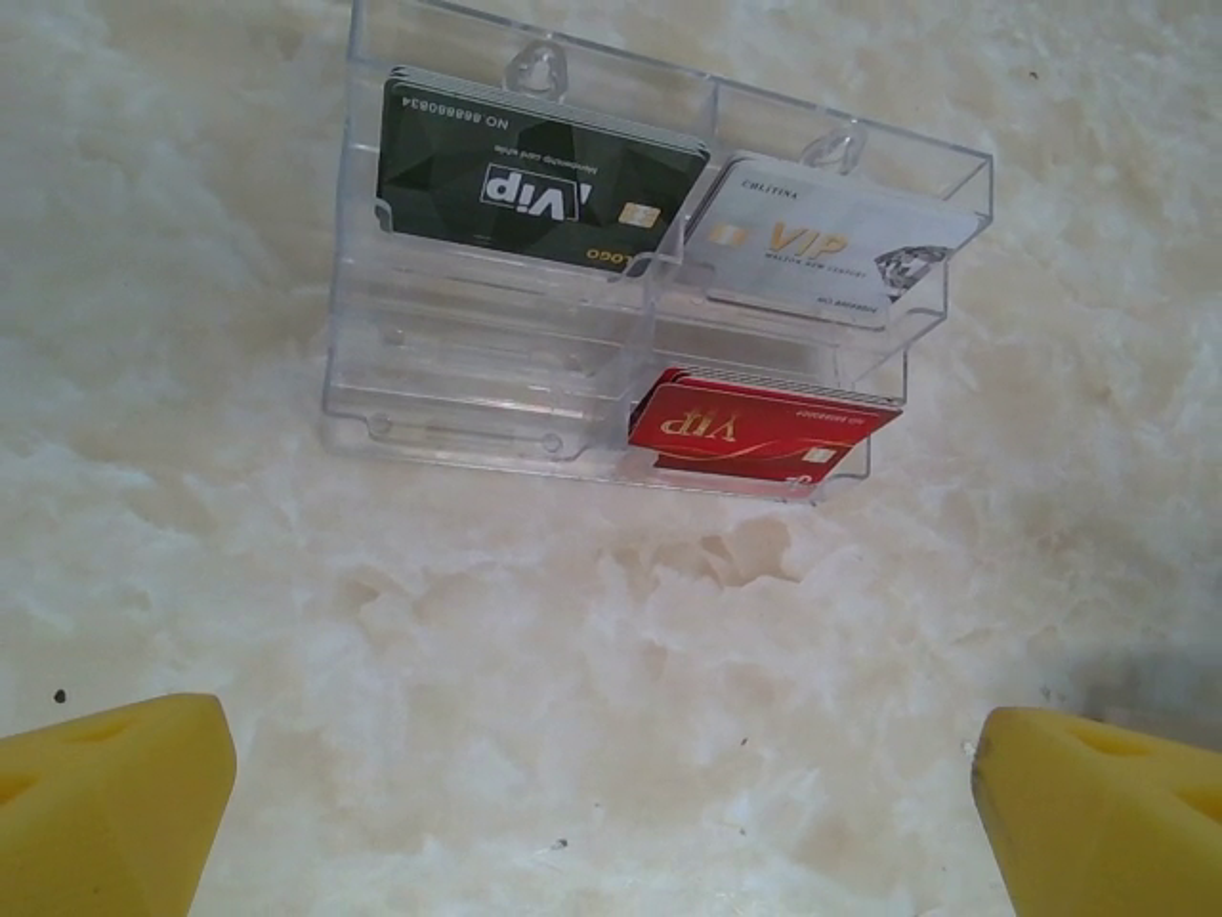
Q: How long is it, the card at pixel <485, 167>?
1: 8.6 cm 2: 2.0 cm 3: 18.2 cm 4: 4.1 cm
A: 1
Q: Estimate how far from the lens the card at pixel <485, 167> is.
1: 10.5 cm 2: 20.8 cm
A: 2
